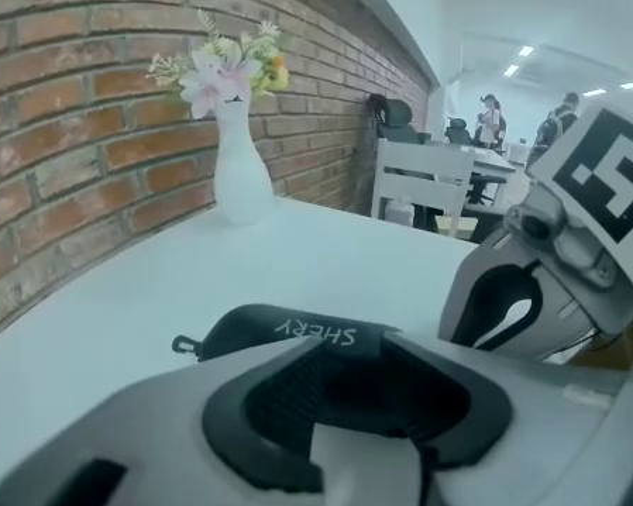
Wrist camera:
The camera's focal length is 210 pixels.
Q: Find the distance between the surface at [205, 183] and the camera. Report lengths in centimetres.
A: 42.4 cm
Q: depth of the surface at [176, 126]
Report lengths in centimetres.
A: 33.2 cm
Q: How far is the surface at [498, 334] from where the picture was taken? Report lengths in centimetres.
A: 10.4 cm
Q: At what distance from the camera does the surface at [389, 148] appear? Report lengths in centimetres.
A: 73.6 cm
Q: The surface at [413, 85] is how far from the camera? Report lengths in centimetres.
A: 134.8 cm
